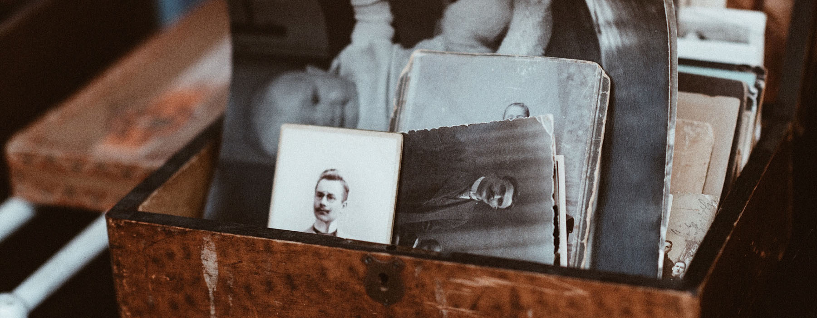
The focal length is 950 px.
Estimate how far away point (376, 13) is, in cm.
52.8
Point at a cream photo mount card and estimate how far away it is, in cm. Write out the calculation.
Pixel: (336, 182)
Endpoints: (273, 179), (396, 186)
Apparent span = √((396 - 273)² + (186 - 179)²) = 123 px
Real span ≈ 6.4 cm
Distance from the camera = focal length × real span / apparent span = 950 × 6.4 / 123 = 49.4 cm
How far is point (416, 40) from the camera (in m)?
0.523
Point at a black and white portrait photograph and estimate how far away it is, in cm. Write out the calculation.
Pixel: (516, 101)
Endpoints: (410, 64), (600, 146)
Apparent span = √((600 - 410)² + (146 - 64)²) = 207 px
Real span ≈ 10.4 cm
Distance from the camera = focal length × real span / apparent span = 950 × 10.4 / 207 = 47.7 cm
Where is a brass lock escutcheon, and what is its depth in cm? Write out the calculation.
Pixel: (383, 280)
Endpoints: (371, 254), (392, 303)
Apparent span = √((392 - 371)² + (303 - 254)²) = 53 px
Real span ≈ 2.4 cm
Distance from the camera = focal length × real span / apparent span = 950 × 2.4 / 53 = 43.0 cm
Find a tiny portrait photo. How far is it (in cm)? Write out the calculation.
Pixel: (479, 190)
Endpoints: (398, 195), (551, 185)
Apparent span = √((551 - 398)² + (195 - 185)²) = 153 px
Real span ≈ 7.7 cm
Distance from the camera = focal length × real span / apparent span = 950 × 7.7 / 153 = 47.8 cm
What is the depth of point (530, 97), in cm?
47.8
